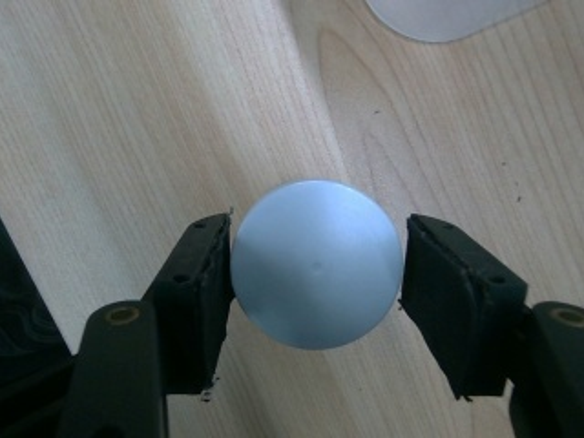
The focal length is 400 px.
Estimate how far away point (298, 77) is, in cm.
14.0
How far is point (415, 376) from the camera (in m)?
0.15
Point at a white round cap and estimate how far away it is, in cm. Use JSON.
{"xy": [314, 252], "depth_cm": 8.4}
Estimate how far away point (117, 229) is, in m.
0.14
